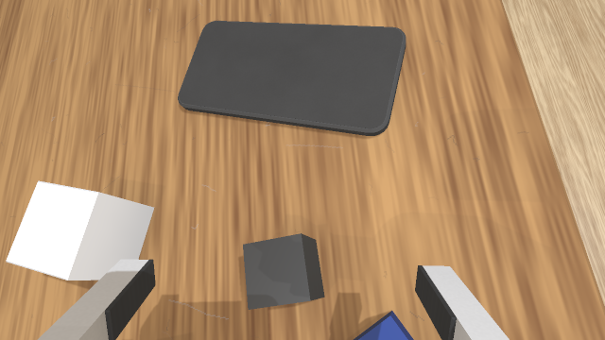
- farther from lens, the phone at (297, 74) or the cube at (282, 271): the phone
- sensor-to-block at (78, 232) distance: 18.1 cm
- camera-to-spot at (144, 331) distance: 20.5 cm
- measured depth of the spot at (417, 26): 21.5 cm
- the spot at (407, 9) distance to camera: 22.0 cm
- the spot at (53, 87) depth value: 29.3 cm
